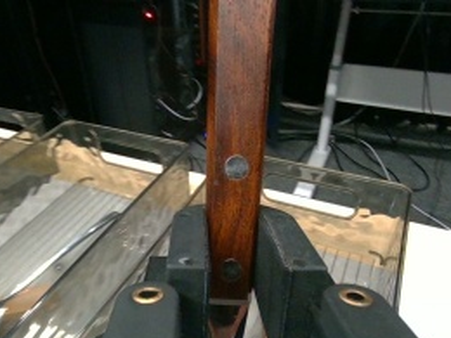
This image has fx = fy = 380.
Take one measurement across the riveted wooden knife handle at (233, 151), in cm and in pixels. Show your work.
Actual span ≈ 1.3 cm
Opposite edges: (206, 151), (262, 152)
Span in pixels = √((262 - 206)² + (152 - 151)²) = 56 px
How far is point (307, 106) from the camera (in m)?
1.965
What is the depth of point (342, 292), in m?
0.070
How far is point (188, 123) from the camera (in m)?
1.729
